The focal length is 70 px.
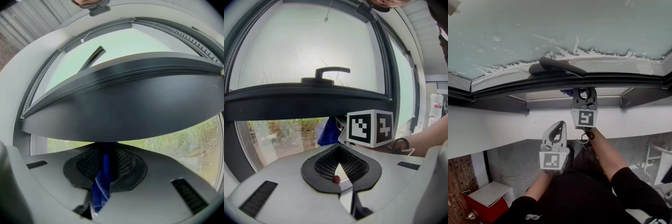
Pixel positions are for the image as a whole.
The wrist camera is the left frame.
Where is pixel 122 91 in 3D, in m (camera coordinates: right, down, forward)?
(0.014, -0.028, 0.087)

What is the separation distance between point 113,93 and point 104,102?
0.71 inches

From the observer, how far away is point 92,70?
8.4 centimetres

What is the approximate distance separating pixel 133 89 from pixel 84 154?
0.324 feet

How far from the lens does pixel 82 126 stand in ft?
0.302

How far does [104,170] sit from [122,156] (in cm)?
4.9

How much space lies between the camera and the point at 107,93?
0.299ft

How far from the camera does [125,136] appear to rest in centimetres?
7.8

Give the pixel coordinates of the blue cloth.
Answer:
[100,187]

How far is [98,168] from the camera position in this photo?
8.6 centimetres

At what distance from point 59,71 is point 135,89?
1.643 ft

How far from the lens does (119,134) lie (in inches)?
3.13

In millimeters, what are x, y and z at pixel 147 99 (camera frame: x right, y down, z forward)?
(45, -15, 77)

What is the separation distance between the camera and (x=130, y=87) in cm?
8.5

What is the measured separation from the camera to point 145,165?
4.8 cm
